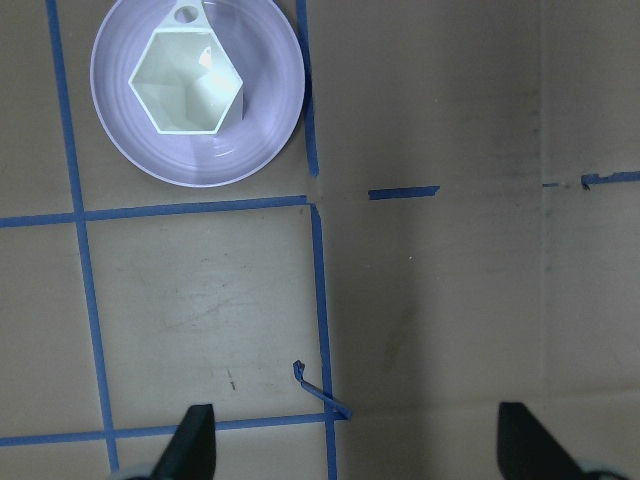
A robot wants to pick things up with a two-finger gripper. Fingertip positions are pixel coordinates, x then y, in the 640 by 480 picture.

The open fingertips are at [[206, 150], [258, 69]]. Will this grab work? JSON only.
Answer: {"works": true}

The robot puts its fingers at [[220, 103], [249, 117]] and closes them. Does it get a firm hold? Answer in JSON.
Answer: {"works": true}

